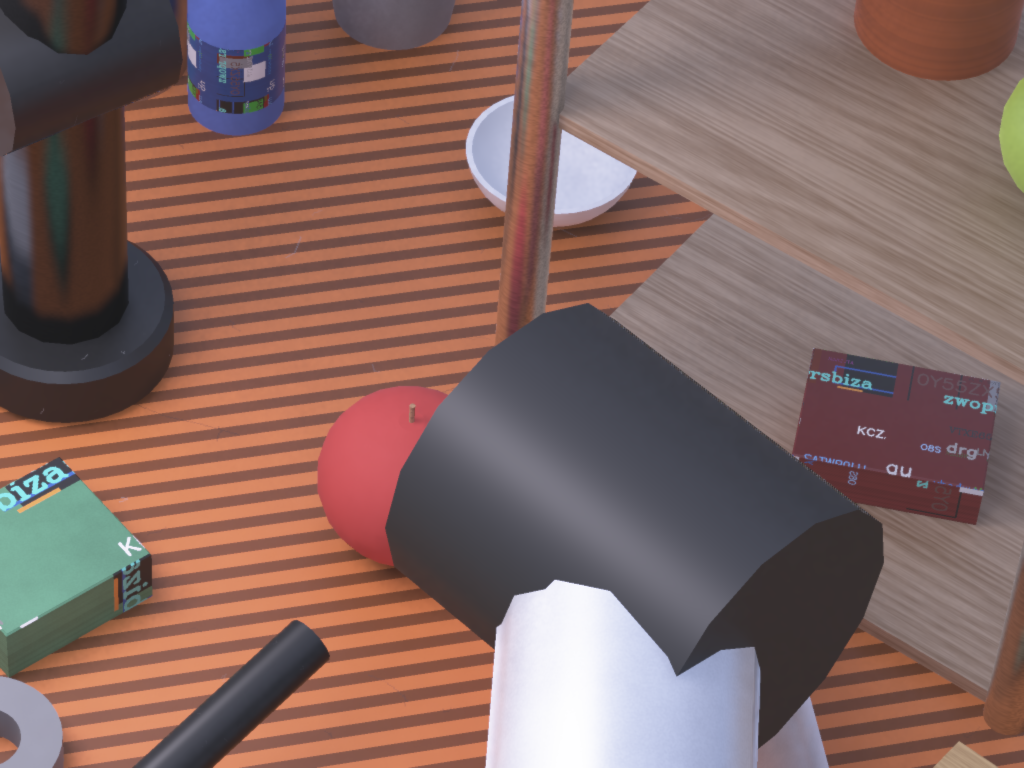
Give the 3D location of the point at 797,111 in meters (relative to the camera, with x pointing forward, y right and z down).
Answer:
(1.725, 0.123, -0.117)

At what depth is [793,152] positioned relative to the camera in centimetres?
170.8

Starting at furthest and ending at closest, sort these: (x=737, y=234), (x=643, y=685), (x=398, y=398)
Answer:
(x=737, y=234) > (x=398, y=398) > (x=643, y=685)

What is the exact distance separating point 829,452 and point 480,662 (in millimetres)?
190

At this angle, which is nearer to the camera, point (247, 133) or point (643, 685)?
point (643, 685)

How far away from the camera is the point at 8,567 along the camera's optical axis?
69.33 inches

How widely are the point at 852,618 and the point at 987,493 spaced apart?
644 millimetres

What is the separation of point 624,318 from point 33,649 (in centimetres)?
34.0

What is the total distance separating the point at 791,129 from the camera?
1717 millimetres

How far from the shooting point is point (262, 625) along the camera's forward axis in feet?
5.861

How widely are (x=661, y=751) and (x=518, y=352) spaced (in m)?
0.135

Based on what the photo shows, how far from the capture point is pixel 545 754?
1.134 meters

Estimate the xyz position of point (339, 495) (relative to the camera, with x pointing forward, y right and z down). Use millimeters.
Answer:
(1773, -76, 49)

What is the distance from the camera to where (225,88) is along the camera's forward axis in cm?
196.8

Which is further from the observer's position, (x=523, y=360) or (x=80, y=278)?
(x=80, y=278)

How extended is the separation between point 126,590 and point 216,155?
29.1cm

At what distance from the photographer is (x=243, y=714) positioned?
1.611 metres

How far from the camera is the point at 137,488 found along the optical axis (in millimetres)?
1835

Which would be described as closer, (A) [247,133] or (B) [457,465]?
(B) [457,465]

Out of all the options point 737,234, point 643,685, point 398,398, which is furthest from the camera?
point 737,234

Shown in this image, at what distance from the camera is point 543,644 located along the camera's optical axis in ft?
3.794

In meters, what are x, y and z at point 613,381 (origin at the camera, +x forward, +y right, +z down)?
(1.186, 0.030, -0.001)

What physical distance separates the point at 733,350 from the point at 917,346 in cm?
8.9
